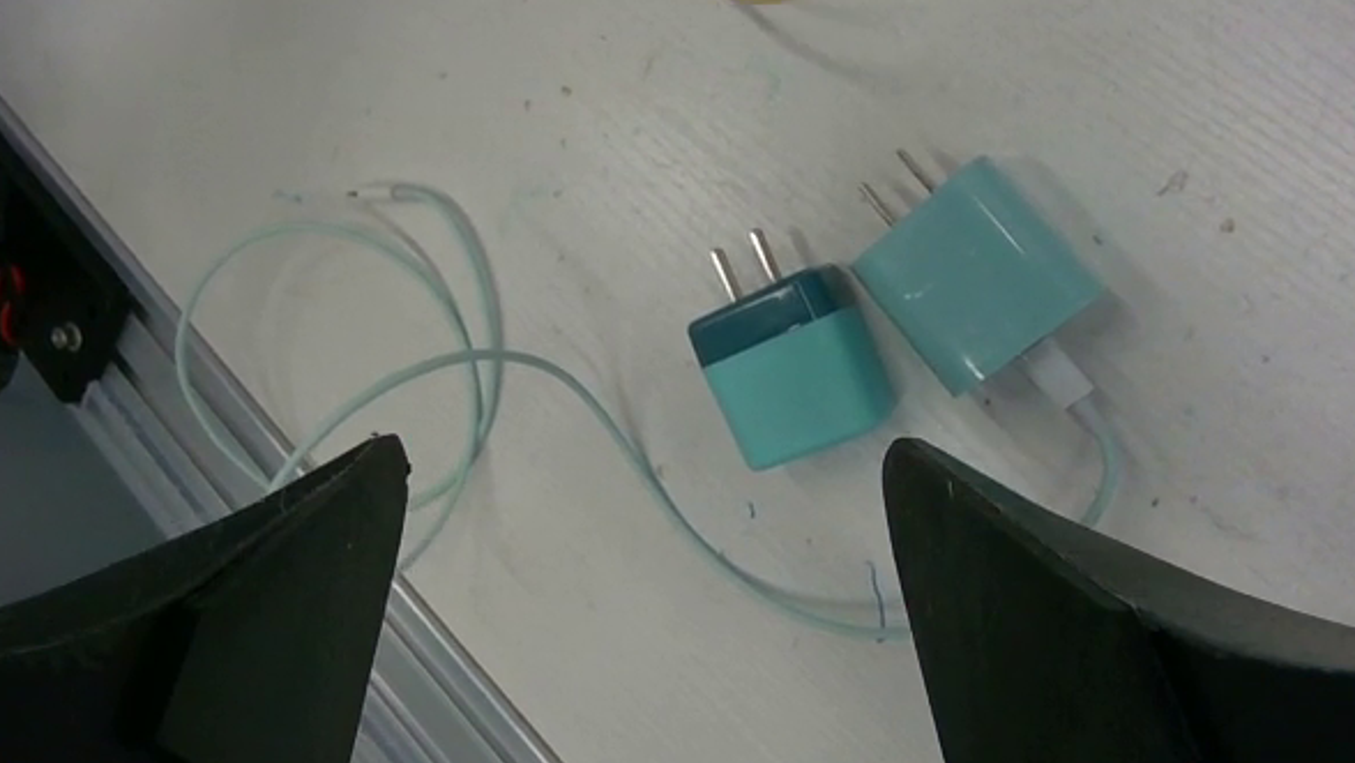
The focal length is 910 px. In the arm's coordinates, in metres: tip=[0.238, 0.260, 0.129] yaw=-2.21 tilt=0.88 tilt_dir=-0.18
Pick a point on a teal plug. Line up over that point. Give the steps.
Teal plug: pixel (789, 358)
Where the gripper would land: (822, 385)
Gap right in the picture ≈ -0.008 m
Gap up in the picture ≈ 0.008 m
Picture right, in the arm's axes = (cos(yaw), sin(yaw)) = (cos(-2.21), sin(-2.21)) = (-0.597, -0.803)
Picture up, in the arm's axes = (-sin(yaw), cos(yaw)) = (0.803, -0.597)
Move = gap right × picture right + gap up × picture up = -0.008 × (-0.597, -0.803) + 0.008 × (0.803, -0.597) = (0.011, 0.002) m
Target = tip + move = (0.238, 0.260) + (0.011, 0.002) = (0.249, 0.262) m
Distance to move = √(0.011² + 0.002²) = 0.011 m
Lined up before the move (within 0.02 m)? 0.011 < 0.02, so yes
